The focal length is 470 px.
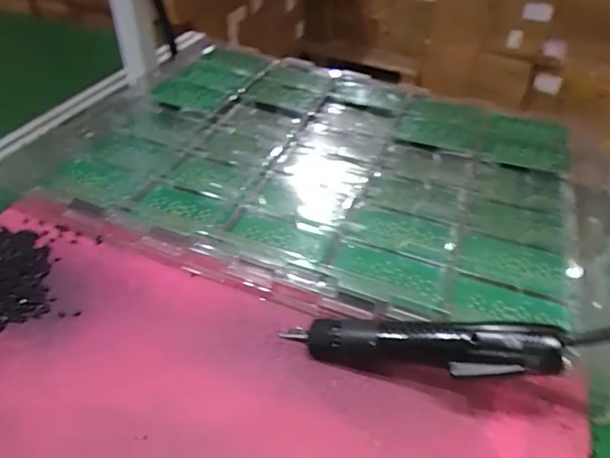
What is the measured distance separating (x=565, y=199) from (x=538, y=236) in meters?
0.082

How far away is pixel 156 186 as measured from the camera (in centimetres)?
55.0

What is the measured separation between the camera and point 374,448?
36.1 cm

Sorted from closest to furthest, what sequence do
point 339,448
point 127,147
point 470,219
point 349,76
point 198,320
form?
point 339,448 < point 198,320 < point 470,219 < point 127,147 < point 349,76

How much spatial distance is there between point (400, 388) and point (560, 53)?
213.2 centimetres

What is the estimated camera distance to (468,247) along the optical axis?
48.5 centimetres

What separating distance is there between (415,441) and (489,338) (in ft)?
0.324

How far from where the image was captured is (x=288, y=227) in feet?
1.651

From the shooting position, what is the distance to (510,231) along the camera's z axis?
1.703 ft

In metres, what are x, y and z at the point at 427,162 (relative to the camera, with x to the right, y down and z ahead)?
(0.159, -0.086, 0.613)

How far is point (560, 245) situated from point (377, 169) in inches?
8.76

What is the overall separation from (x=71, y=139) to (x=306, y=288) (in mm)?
373

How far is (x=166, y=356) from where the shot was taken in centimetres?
41.1

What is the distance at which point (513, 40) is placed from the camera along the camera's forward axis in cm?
202.0

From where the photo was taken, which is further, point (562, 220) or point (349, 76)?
point (349, 76)

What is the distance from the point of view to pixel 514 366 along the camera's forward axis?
349mm

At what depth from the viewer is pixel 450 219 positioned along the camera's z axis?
0.526 m

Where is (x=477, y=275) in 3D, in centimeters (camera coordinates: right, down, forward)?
(17.2, 4.6, 46.9)

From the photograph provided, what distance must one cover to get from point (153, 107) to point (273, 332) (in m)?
0.426

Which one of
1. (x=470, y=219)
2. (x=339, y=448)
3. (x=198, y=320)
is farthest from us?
(x=470, y=219)

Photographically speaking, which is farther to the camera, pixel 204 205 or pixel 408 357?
pixel 204 205

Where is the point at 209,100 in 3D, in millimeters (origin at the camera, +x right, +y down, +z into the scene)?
(-141, -190, 701)

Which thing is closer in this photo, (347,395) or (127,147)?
(347,395)
